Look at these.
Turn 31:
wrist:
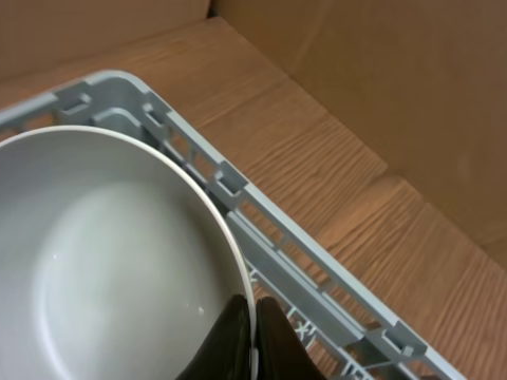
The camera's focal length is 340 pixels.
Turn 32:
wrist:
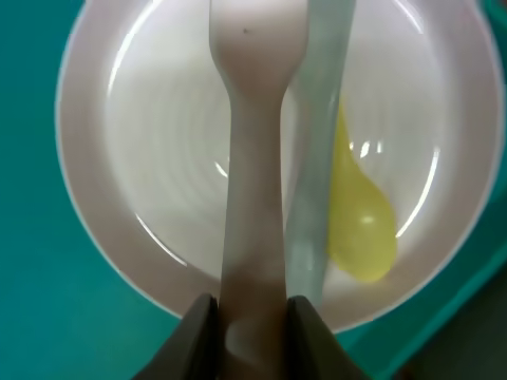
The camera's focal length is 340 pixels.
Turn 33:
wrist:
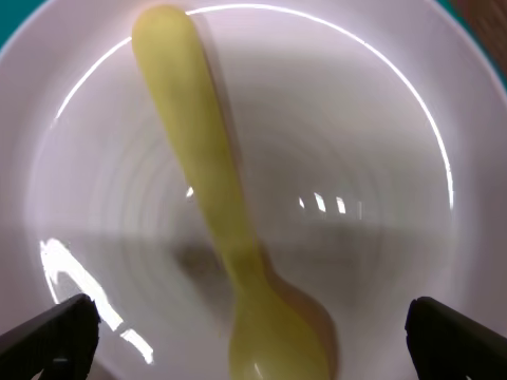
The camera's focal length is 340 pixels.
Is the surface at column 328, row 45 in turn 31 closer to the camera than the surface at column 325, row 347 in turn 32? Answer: no
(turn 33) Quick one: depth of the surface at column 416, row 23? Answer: 10.7 centimetres
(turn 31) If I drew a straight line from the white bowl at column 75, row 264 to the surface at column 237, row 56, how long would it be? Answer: 46.3 centimetres
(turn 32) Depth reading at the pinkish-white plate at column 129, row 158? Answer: 16.8 centimetres
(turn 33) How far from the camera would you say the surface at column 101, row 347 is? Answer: 13.1 centimetres
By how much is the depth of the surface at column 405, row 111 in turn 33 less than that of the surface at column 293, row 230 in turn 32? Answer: 4.5 centimetres
